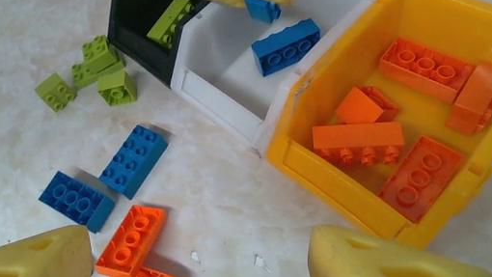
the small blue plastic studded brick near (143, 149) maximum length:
2.5 inches
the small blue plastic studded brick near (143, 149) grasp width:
1.4 inches
